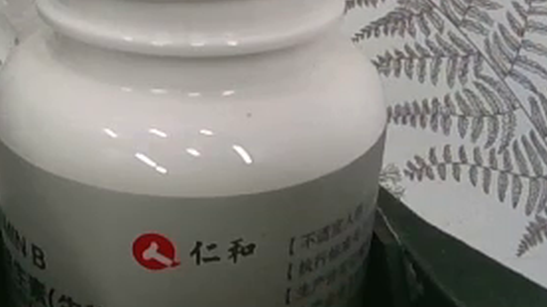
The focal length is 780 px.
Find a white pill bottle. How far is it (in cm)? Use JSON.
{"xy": [189, 125], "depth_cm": 7.9}
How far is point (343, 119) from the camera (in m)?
0.086
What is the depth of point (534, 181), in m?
0.268
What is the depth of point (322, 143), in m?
0.083
